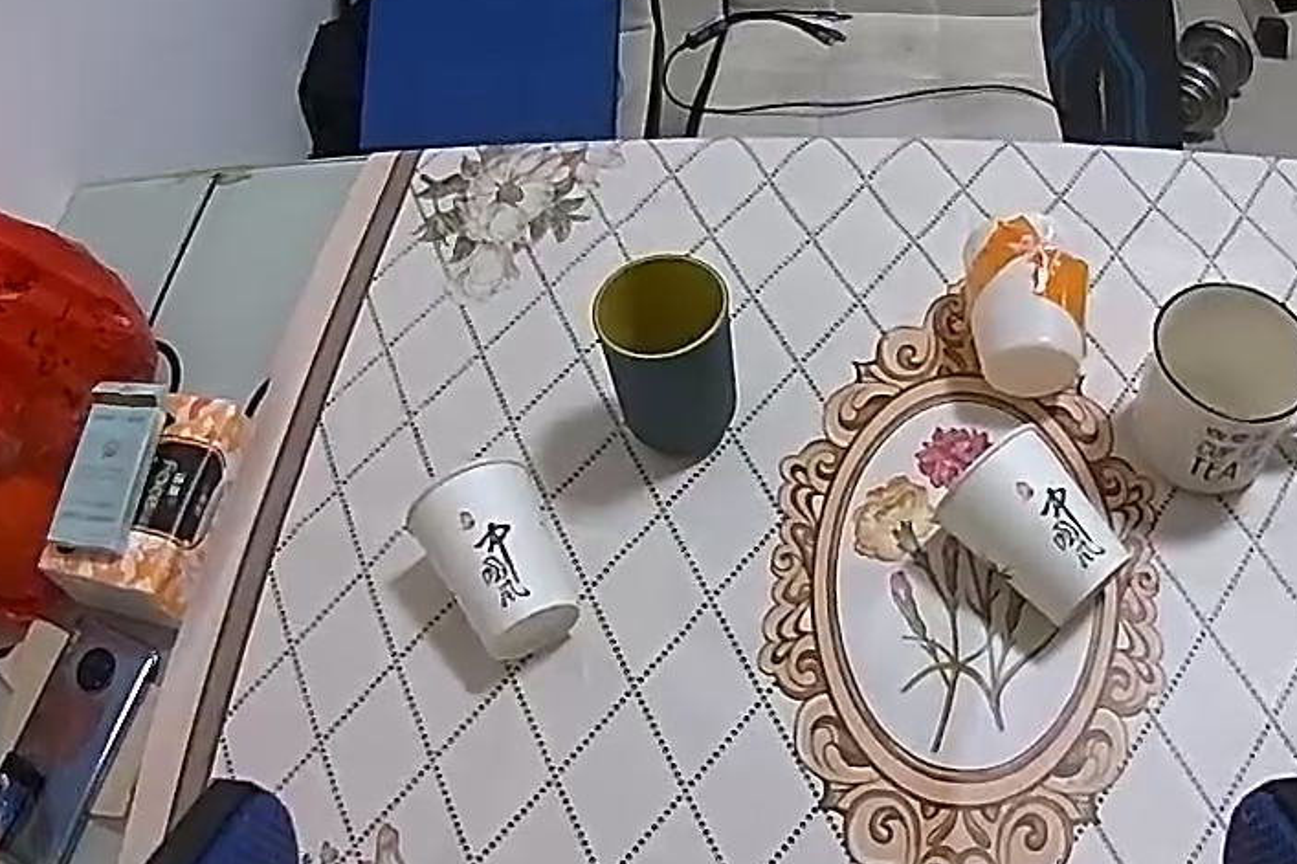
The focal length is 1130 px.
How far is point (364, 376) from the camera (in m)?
0.691
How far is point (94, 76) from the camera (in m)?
0.843
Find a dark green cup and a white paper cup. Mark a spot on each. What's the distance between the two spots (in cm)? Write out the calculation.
Dark green cup: at (665, 353), depth ≈ 56.6 cm
White paper cup: at (496, 564), depth ≈ 54.8 cm
Gap in the image plane ≈ 13.4 cm
Depth gap = 56.6 - 54.8 = 1.8 cm
Distance = √(gap in the image plane² + depth gap²) = √(13.4² + 1.8²) = 13.5 cm
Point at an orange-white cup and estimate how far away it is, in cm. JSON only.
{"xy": [1022, 303], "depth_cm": 60.9}
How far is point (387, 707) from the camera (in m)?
0.570
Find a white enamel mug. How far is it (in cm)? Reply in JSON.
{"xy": [1224, 386], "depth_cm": 54.9}
